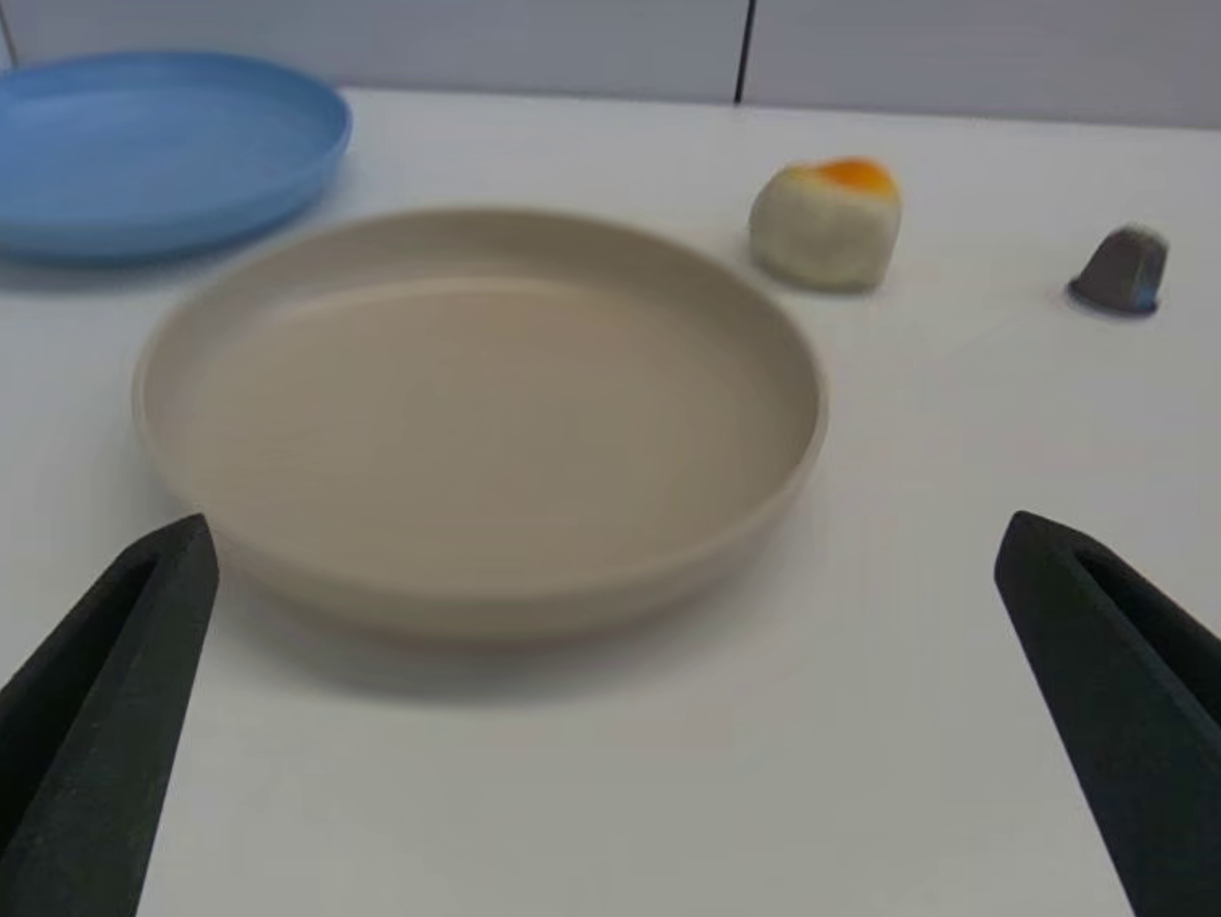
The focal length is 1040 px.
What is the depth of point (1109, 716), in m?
0.098
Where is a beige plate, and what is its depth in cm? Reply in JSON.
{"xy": [480, 413], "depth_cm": 34.9}
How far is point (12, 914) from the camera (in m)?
0.070
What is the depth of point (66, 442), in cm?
34.3
